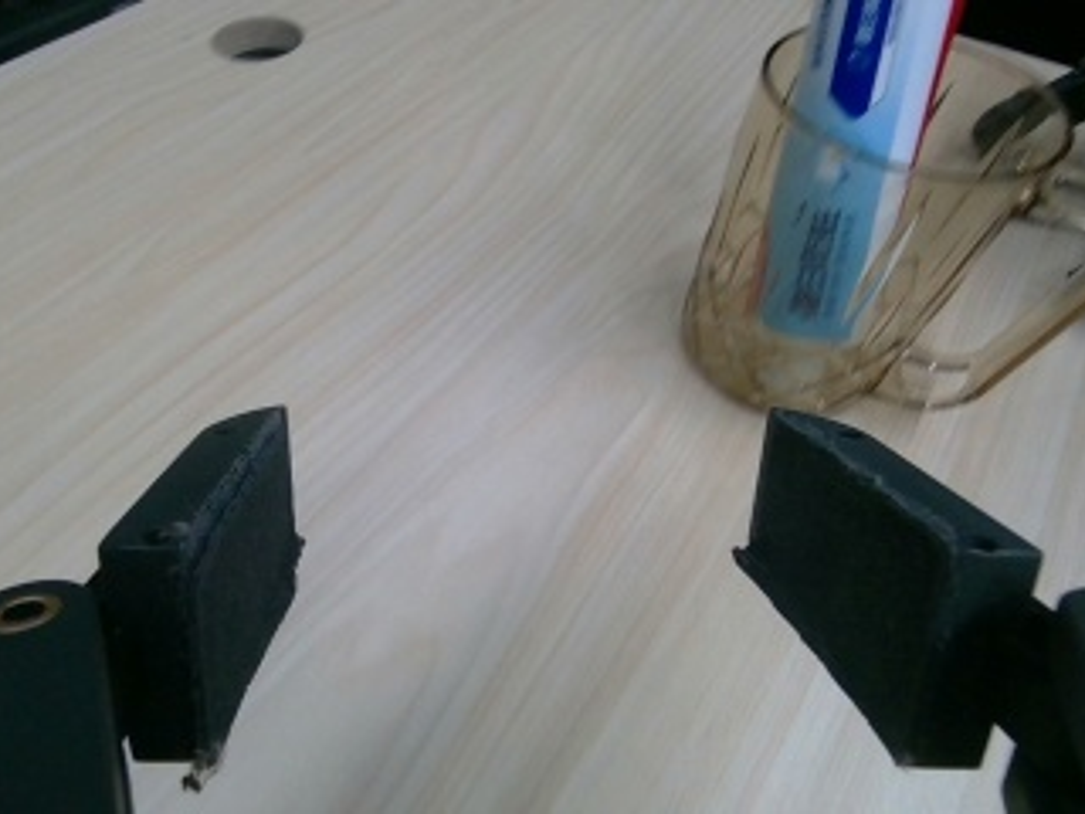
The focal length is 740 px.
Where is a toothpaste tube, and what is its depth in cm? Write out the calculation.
Pixel: (876, 42)
Opposite edges: (788, 141), (904, 178)
Size in pixels = √((904 − 788)² + (178 − 141)²) = 122 px
True size ≈ 3.0 cm
Distance from the camera = focal length × true size / size in pixels = 740 × 3.0 / 122 = 18.2 cm
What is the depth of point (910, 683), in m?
0.074
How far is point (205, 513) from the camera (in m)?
0.075
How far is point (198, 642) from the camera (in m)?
0.071
